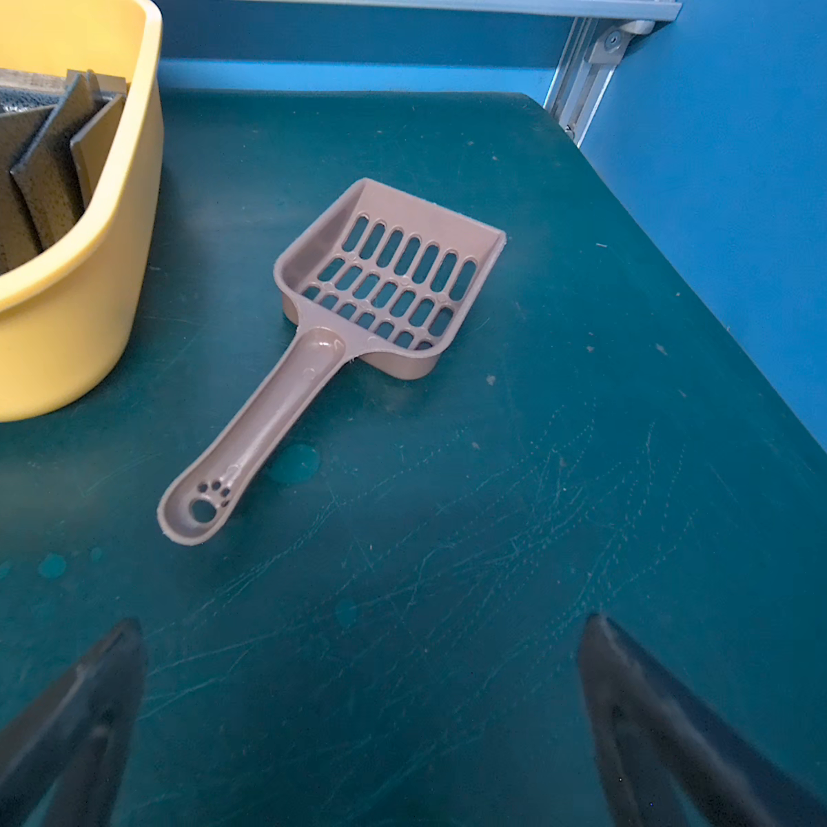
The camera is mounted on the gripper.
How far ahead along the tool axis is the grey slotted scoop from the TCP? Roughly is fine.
18cm

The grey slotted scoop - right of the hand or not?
yes

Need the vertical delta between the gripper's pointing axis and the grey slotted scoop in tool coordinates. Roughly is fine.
up: 3cm

